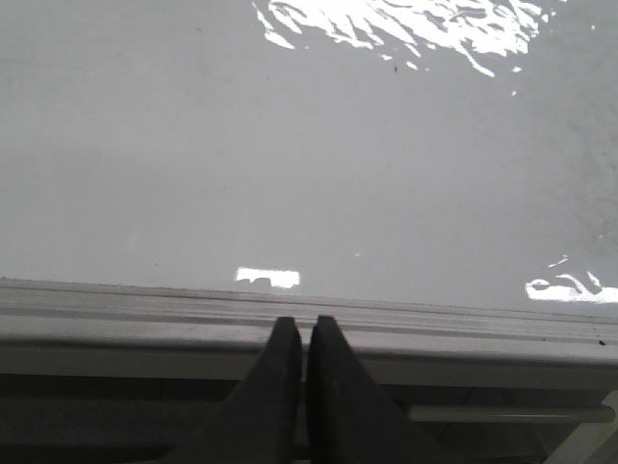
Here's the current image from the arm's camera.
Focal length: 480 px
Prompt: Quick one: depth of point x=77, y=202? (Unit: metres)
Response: around 0.170 metres

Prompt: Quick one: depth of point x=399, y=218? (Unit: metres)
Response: around 0.195 metres

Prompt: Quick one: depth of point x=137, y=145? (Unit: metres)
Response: around 0.174 metres

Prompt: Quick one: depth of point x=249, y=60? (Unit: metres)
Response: around 0.182 metres

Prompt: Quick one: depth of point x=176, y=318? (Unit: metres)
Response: around 0.169 metres

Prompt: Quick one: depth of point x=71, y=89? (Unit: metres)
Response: around 0.169 metres

